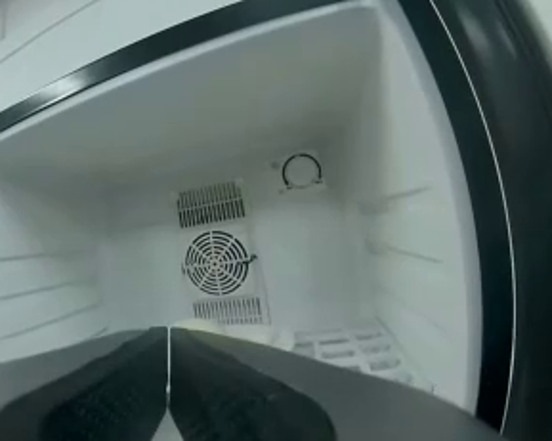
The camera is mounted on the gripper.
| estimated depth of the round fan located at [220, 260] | 14 inches. |
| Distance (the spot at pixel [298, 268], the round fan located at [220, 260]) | 4 inches. |
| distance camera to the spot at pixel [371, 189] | 11 inches. |
